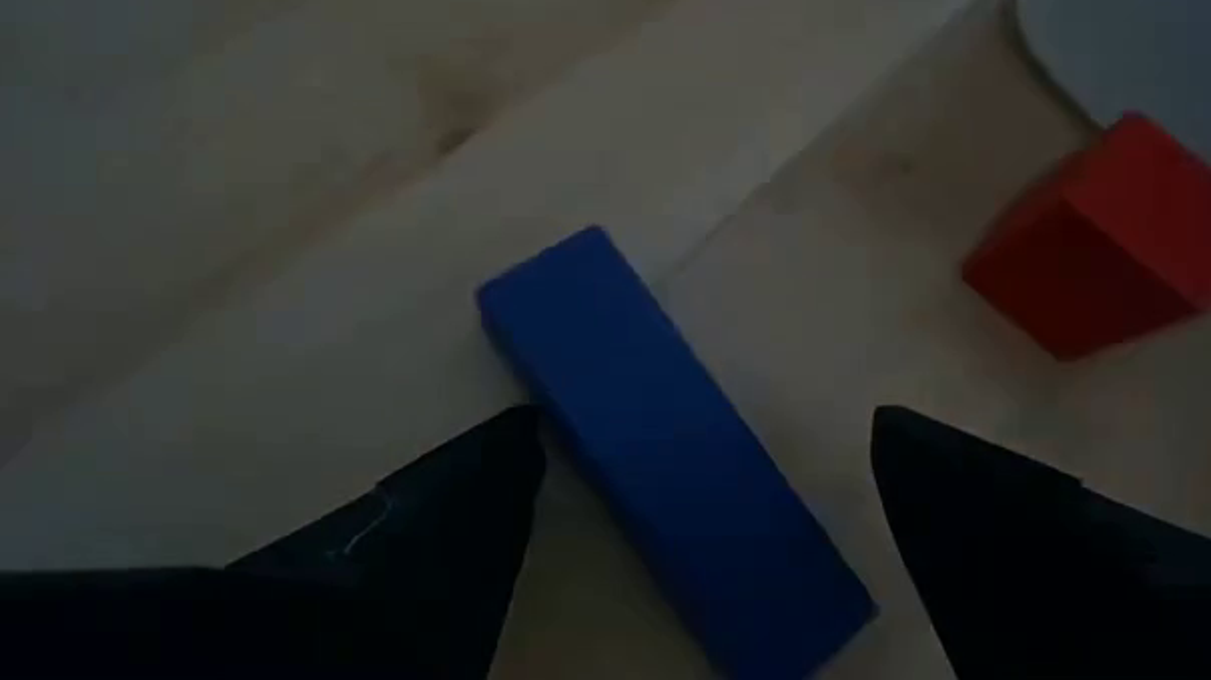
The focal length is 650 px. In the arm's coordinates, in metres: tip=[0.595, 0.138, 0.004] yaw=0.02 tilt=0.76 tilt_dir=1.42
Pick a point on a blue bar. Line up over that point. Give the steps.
Blue bar: at (674, 458)
Going straight down, the gripper lands at: (711, 432)
Error right in the picture ~ -0.008 m
Error up in the picture ~ -0.007 m
Picture right, in the arm's axes = (cos(yaw), sin(yaw)) = (cos(0.02), sin(0.02)) = (1.000, 0.020)
Picture up, in the arm's axes = (-sin(yaw), cos(yaw)) = (-0.020, 1.000)
Move = error right * picture right + error up * picture up = -0.008 * (1.000, 0.020) + (-0.007) * (-0.020, 1.000) = (-0.008, -0.007) m
Target = tip + move = (0.595, 0.138) + (-0.008, -0.007) = (0.587, 0.131) m
Length of the move = sqrt((-0.008)**2 + (-0.007)**2) = 0.011 m
Lined up before the move (within 0.02 m)? 0.011 < 0.02, so yes
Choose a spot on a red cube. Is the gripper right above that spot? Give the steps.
Red cube: at (1115, 239)
Going straight down, the gripper lands at: (711, 432)
Error right in the picture ~ 0.065 m
Error up in the picture ~ 0.029 m
Picture right, in the arm's axes = (cos(yaw), sin(yaw)) = (cos(0.02), sin(0.02)) = (1.000, 0.020)
Picture up, in the arm's axes = (-sin(yaw), cos(yaw)) = (-0.020, 1.000)
Move = error right * picture right + error up * picture up = 0.065 * (1.000, 0.020) + 0.029 * (-0.020, 1.000) = (0.064, 0.030) m
Target = tip + move = (0.595, 0.138) + (0.064, 0.030) = (0.659, 0.168) m
Length of the move = sqrt(0.064**2 + 0.030**2) = 0.071 m
Lined up (within 0.02 m)? 0.071 >= 0.02, so no
